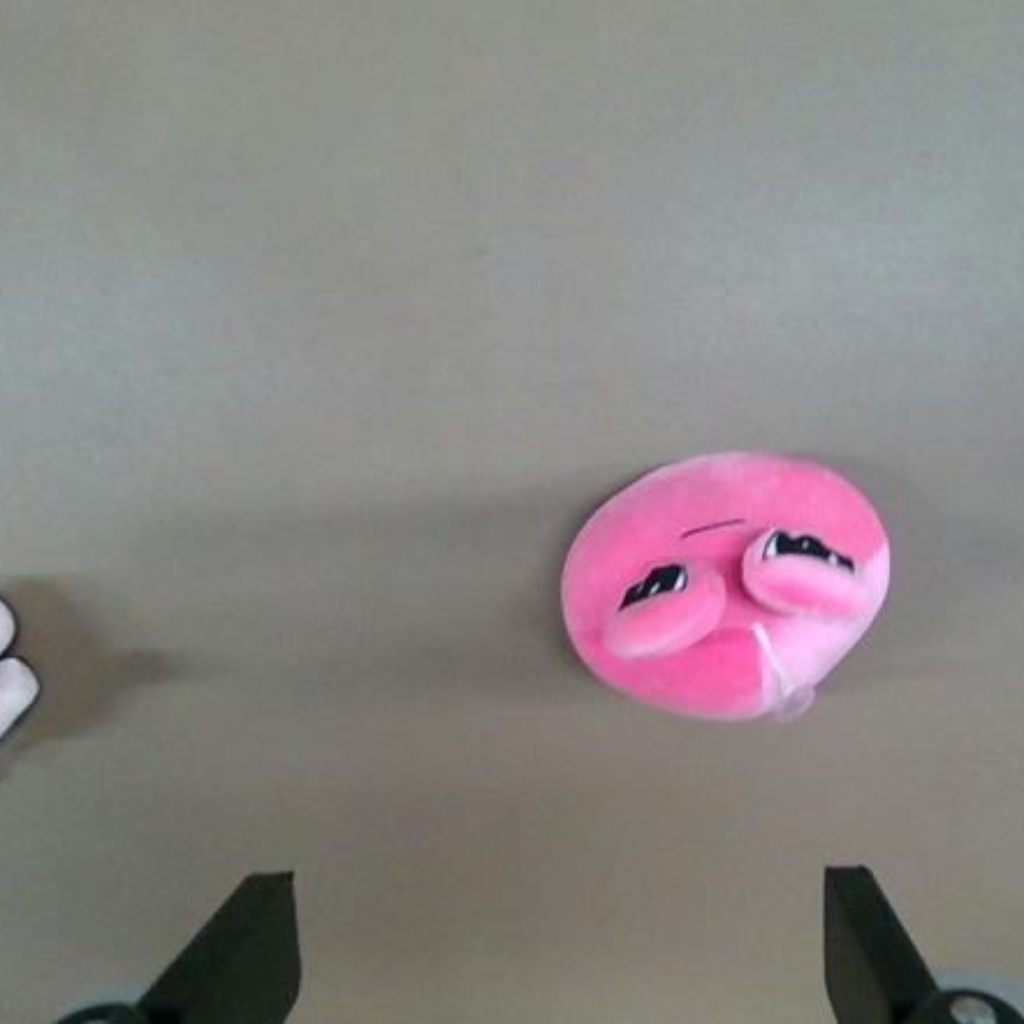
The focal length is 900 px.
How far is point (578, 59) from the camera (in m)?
0.541
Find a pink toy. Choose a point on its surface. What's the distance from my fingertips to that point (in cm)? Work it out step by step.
Where the fingertips would meet: pixel (560, 886), depth ≈ 16.4 cm
Pink toy: pixel (723, 580), depth ≈ 44.2 cm
Ahead = object depth - fingertip depth = 44.2 - 16.4 = 27.8 cm
Right of the fingertips ≈ 6.2 cm
Down from the fingertips ≈ -5.0 cm
Straight-line distance = sqrt(ahead^2 + right^2 + down^2) = sqrt(27.8^2 + 6.2^2 + (-5.0)^2) = 28.9 cm
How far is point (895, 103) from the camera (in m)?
0.529
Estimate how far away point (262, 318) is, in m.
0.590
